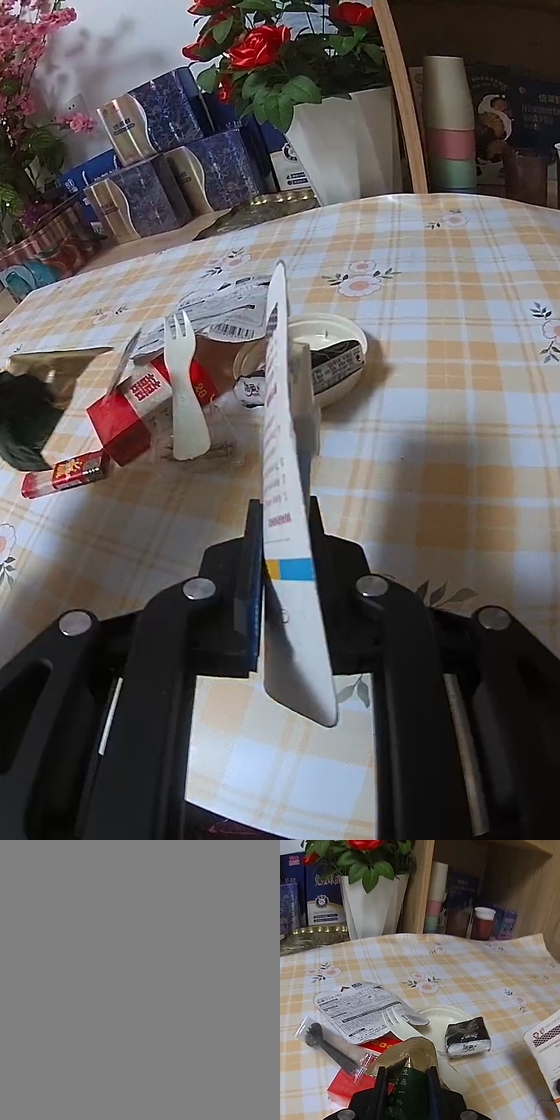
(1) I want to know how far the red box located at (352, 1083) is from the camera. (in millimeters) Roughly is fine. Just the number.
Solution: 187
(2) Which is the closer of the two, the green-and-gold wrapper located at (407, 1101) or the printed foil lid located at (359, 1009)?
Solution: green-and-gold wrapper
(3) Which is further into the scene, the dark packet located at (468, 1042) or the white dish located at (440, 1023)?
Solution: white dish
